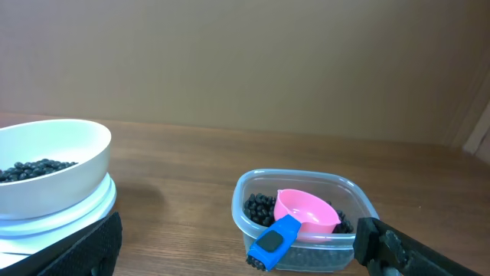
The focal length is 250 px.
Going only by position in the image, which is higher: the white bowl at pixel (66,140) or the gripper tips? the white bowl at pixel (66,140)
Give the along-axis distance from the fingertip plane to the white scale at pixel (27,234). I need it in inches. 5.0 inches
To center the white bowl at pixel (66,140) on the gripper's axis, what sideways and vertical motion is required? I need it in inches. left: 10.6 inches, then down: 3.5 inches
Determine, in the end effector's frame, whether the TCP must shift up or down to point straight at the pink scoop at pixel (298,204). down
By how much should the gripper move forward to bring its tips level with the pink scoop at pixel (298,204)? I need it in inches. 7.1 inches
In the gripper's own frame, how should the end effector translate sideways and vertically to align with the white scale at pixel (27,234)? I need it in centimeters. left: 23.6 centimeters, then down: 13.8 centimeters
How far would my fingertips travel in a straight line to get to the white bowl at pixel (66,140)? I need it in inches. 15.2 inches
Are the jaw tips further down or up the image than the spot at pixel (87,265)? up
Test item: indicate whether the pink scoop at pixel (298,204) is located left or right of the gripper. right
